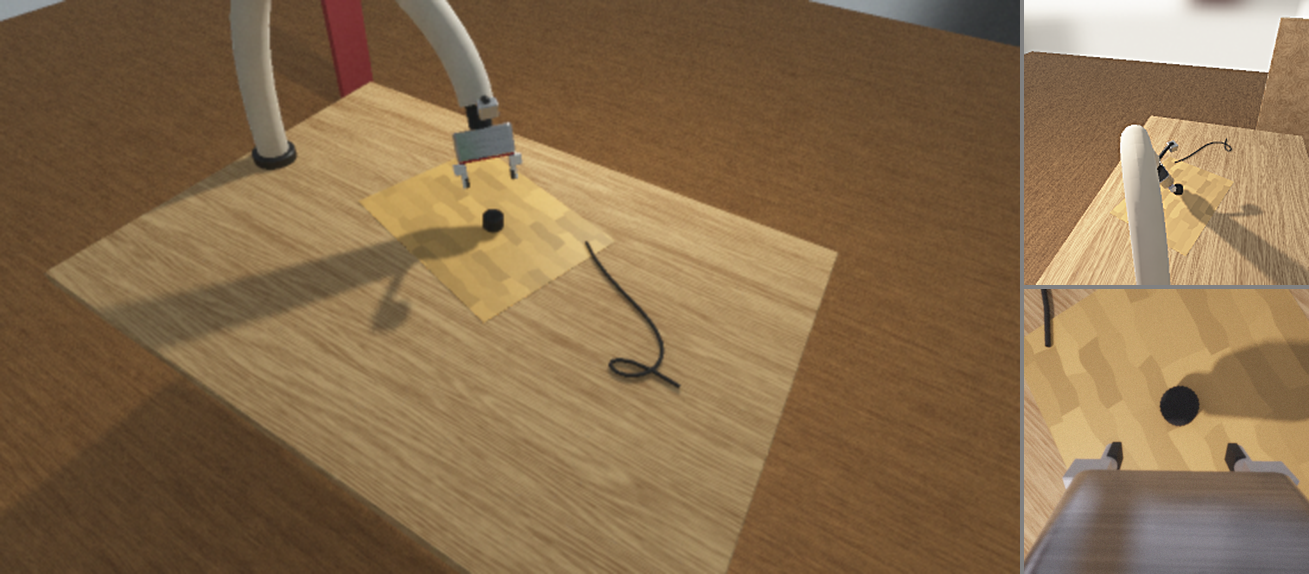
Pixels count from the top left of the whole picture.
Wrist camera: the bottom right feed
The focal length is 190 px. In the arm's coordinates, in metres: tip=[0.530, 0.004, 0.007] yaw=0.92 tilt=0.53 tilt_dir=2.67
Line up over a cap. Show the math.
Cap: pixel (1179, 405)
Spot straight below the gripper: (1176, 446)
Offset right in the image: about 0.004 m
Offset up in the image: about 0.042 m
Image right, in the arm's axes = (cos(yaw), sin(yaw)) = (cos(0.92), sin(0.92)) = (0.606, 0.796)
Image up, in the arm's axes = (-sin(yaw), cos(yaw)) = (-0.796, 0.606)
Move = offset right * image right + offset up * image up = 0.004 * (0.606, 0.796) + 0.042 * (-0.796, 0.606) = (-0.031, 0.029) m
New position = tip + move = (0.530, 0.004) + (-0.031, 0.029) = (0.499, 0.033) m
Length of the move = sqrt((-0.031)^2 + 0.029^2) = 0.042 m
Already lined up (within 0.02 m)? 0.042 >= 0.02, so no
